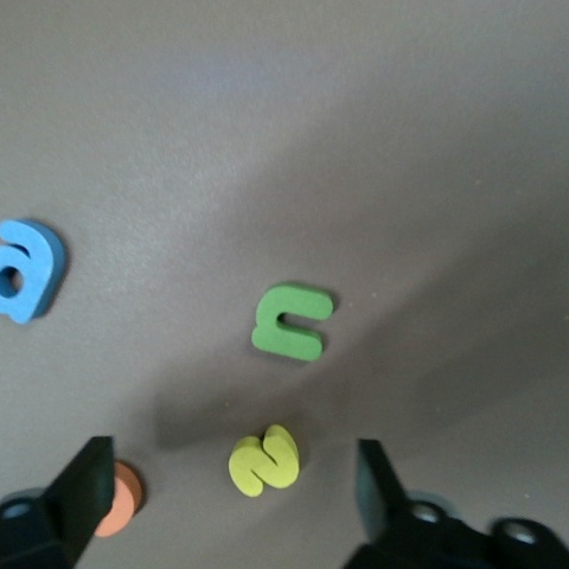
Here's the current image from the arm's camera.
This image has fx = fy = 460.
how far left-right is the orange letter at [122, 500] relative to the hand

Left 43 mm.

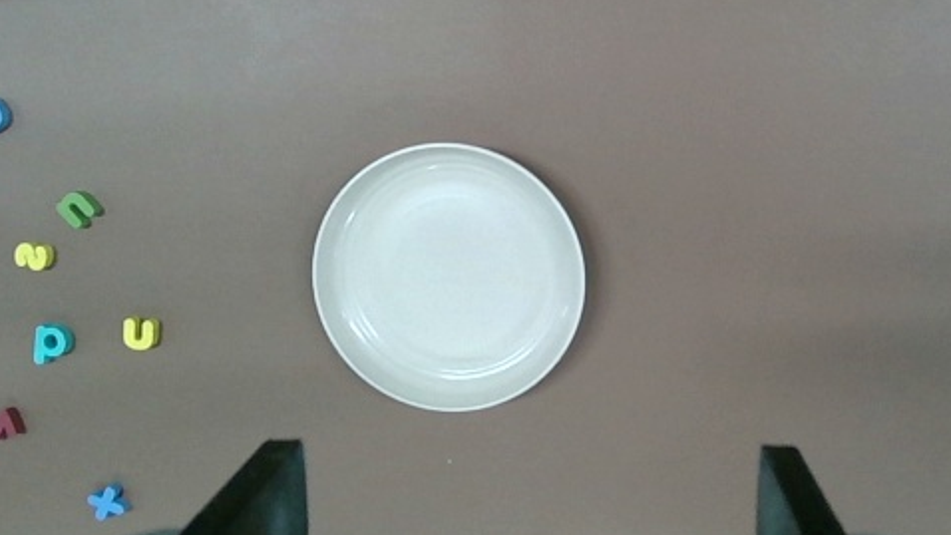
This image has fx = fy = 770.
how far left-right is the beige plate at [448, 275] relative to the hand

Left 91 mm.

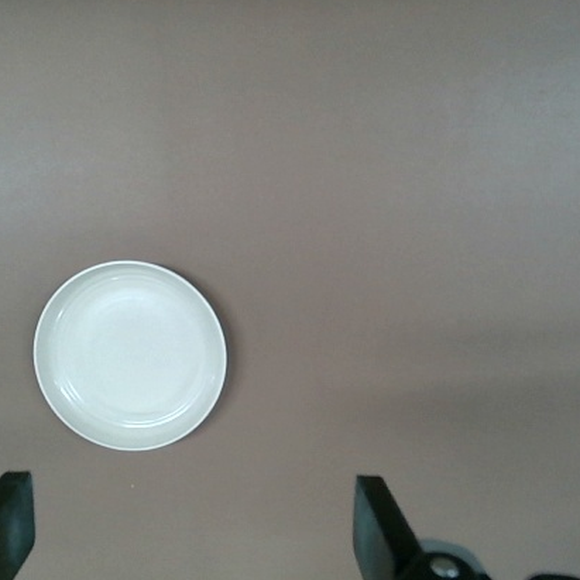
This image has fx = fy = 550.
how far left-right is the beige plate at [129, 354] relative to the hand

Left 97 mm.

